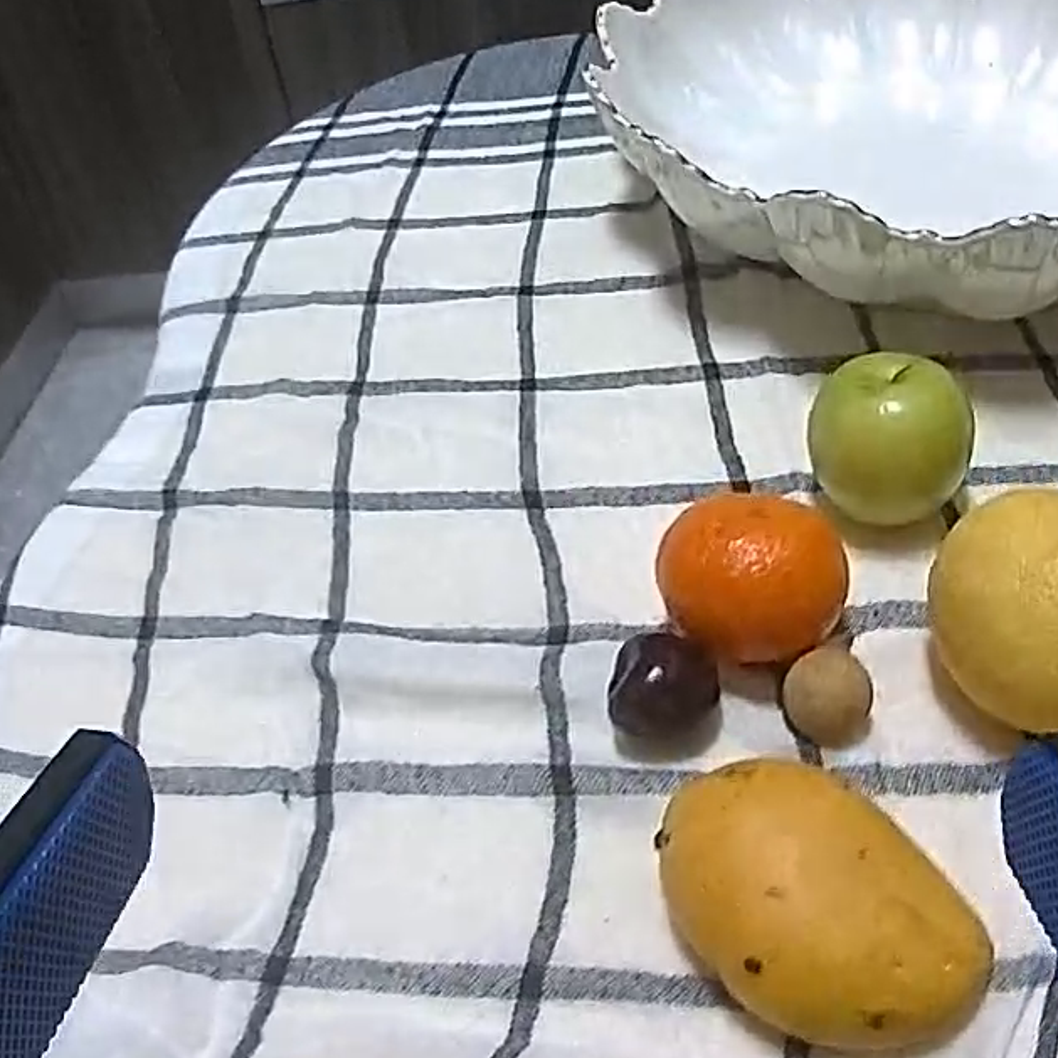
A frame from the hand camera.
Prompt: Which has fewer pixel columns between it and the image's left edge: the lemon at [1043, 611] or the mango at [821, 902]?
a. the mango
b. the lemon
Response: a

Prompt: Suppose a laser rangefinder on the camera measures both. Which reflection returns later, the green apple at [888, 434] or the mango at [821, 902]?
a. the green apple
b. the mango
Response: a

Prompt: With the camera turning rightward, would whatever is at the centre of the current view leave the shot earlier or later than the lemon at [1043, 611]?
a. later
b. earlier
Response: b

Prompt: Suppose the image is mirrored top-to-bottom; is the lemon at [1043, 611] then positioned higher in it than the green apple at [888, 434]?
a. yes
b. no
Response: a

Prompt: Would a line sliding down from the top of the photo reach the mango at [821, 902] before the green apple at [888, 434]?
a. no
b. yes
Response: a

